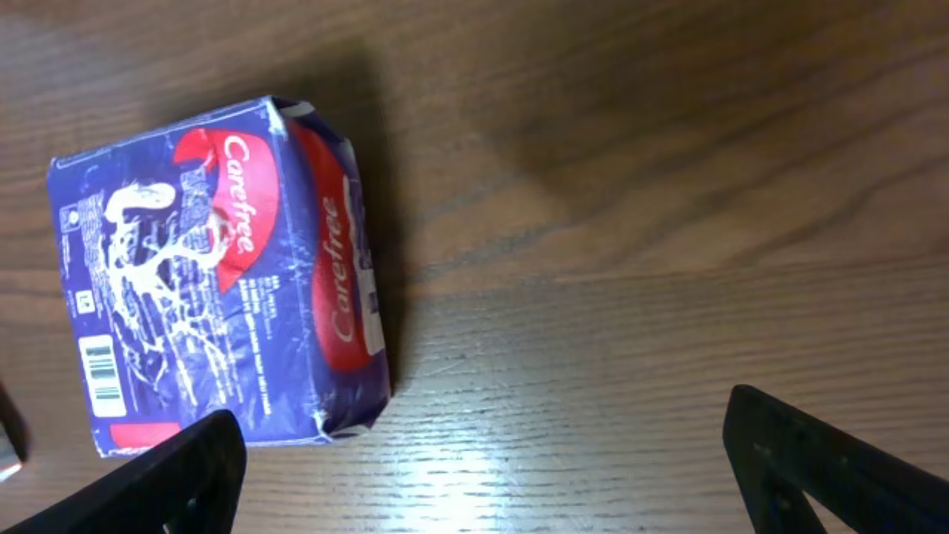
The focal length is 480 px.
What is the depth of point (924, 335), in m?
0.17
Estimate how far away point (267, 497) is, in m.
0.24
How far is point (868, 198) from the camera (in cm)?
17.0
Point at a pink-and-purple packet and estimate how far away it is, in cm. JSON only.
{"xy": [215, 261], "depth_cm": 16.9}
